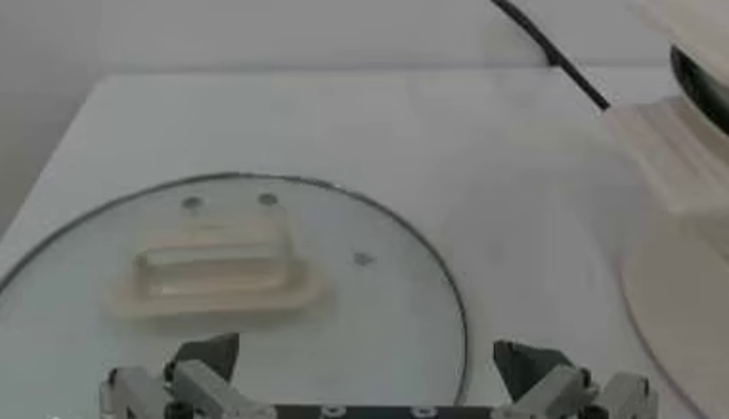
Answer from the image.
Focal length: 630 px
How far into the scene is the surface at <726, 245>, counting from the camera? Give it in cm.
27.8 centimeters
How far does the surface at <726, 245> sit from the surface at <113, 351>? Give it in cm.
30.4 centimeters
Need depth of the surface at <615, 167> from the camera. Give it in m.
0.499 meters
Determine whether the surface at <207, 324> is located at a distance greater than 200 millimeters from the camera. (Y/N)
Y
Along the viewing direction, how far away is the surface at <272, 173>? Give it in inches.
18.8 inches
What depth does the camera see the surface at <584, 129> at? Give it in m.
0.544 meters
